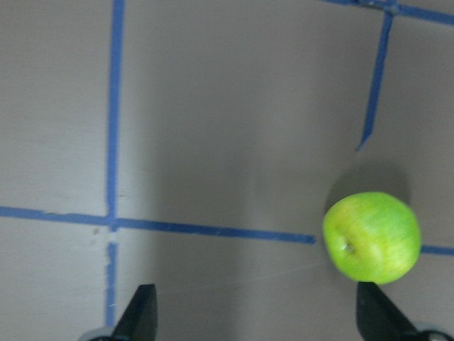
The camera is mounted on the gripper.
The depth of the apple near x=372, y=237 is 29 centimeters.
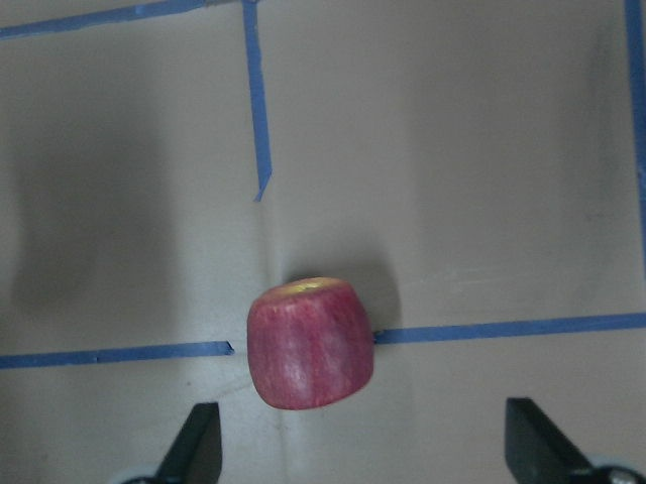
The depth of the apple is 26 centimeters.
